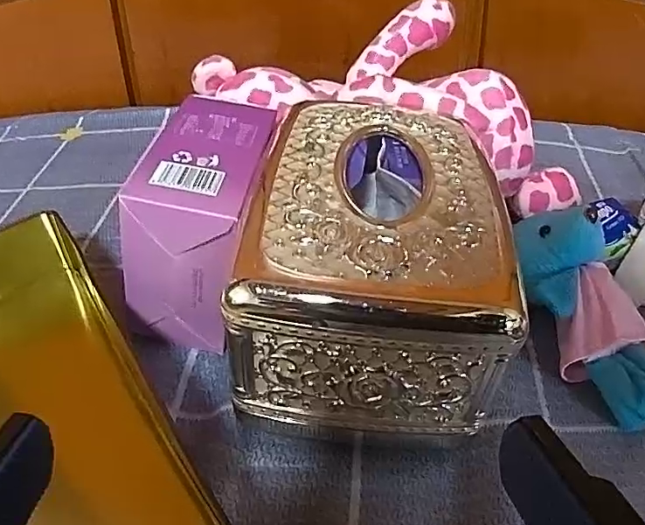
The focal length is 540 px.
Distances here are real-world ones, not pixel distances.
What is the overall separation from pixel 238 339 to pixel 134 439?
0.098 m

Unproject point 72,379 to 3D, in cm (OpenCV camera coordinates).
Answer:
(-14.3, 6.8, 28.1)

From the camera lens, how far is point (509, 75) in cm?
53.8

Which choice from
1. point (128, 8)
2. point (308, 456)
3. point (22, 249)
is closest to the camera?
point (308, 456)

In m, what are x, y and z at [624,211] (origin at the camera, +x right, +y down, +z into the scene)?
(0.238, -0.039, 0.373)

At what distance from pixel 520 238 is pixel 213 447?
215mm

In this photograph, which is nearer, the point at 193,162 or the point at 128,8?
the point at 193,162

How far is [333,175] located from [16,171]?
15.33 inches

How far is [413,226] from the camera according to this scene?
21.7 centimetres

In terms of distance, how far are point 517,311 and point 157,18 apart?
1.657ft

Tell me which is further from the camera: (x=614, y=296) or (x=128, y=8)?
(x=128, y=8)

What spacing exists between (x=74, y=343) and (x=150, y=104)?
0.382m

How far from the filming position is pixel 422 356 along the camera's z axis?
0.202m

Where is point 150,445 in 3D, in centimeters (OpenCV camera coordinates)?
(-8.5, 9.3, 25.0)

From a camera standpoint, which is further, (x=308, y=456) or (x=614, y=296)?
(x=614, y=296)

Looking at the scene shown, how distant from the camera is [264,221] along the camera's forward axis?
21.7 centimetres

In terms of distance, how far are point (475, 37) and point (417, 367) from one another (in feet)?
1.429

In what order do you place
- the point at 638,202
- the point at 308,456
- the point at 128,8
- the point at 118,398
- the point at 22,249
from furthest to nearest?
the point at 128,8, the point at 638,202, the point at 22,249, the point at 118,398, the point at 308,456

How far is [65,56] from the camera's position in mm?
555

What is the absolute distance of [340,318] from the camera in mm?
193

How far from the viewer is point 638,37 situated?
48.3 cm

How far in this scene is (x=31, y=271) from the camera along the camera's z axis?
0.332 m

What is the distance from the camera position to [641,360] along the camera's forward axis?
0.261 meters
